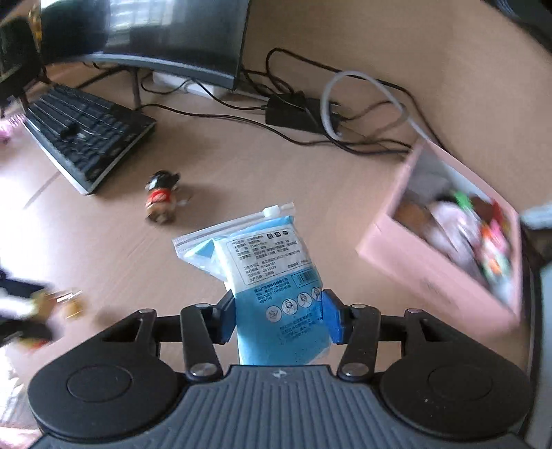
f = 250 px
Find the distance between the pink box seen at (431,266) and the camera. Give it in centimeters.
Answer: Approximately 20.0 cm
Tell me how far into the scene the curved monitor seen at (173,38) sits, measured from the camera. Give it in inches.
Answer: Approximately 9.9 in
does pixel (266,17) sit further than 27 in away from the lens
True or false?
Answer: False
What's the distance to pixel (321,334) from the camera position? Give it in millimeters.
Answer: Approximately 133 mm
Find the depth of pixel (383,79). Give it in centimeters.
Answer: Approximately 28.4 cm
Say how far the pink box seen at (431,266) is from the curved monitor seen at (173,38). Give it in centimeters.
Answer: Approximately 39.3 cm
